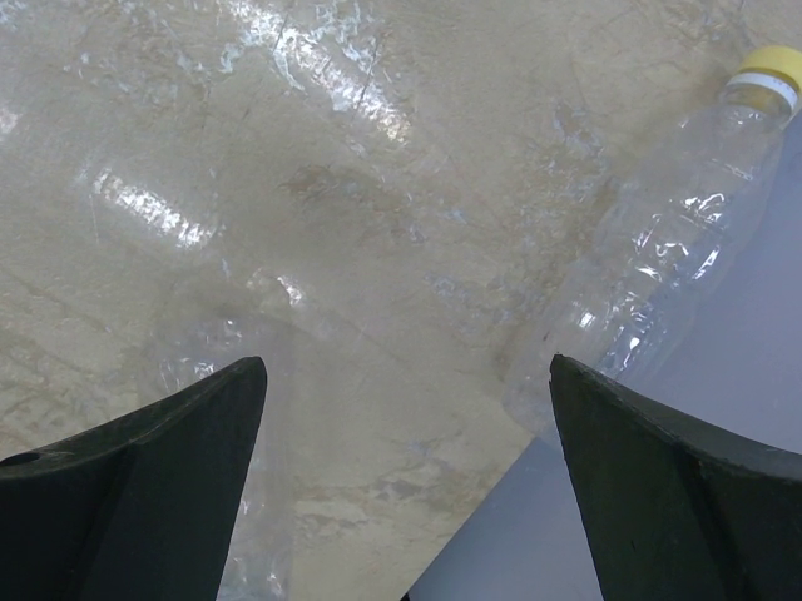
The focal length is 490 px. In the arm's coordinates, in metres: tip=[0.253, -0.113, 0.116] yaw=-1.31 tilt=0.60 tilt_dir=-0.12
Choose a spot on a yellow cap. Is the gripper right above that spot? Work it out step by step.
Yellow cap: at (778, 59)
Where the gripper would land: (356, 277)
Offset right in the picture ≈ 0.187 m
Offset up in the picture ≈ 0.100 m
Picture right, in the arm's axes = (cos(yaw), sin(yaw)) = (cos(-1.31), sin(-1.31)) = (0.258, -0.966)
Picture up, in the arm's axes = (-sin(yaw), cos(yaw)) = (0.966, 0.258)
Move = offset right × picture right + offset up × picture up = 0.187 × (0.258, -0.966) + 0.100 × (0.966, 0.258) = (0.145, -0.155) m
New position = tip + move = (0.253, -0.113) + (0.145, -0.155) = (0.398, -0.268) m
Distance to move = √(0.145² + (-0.155)²) = 0.212 m
Lined up (within 0.02 m)? 0.212 ≥ 0.02, so no
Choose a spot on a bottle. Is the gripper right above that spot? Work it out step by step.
Bottle: at (689, 207)
Where the gripper would land: (356, 277)
Offset right in the picture ≈ 0.142 m
Offset up in the picture ≈ 0.038 m
Picture right, in the arm's axes = (cos(yaw), sin(yaw)) = (cos(-1.31), sin(-1.31)) = (0.258, -0.966)
Picture up, in the arm's axes = (-sin(yaw), cos(yaw)) = (0.966, 0.258)
Move = offset right × picture right + offset up × picture up = 0.142 × (0.258, -0.966) + 0.038 × (0.966, 0.258) = (0.073, -0.127) m
New position = tip + move = (0.253, -0.113) + (0.073, -0.127) = (0.326, -0.240) m
Distance to move = √(0.073² + (-0.127)²) = 0.146 m
Lined up (within 0.02 m)? 0.146 ≥ 0.02, so no
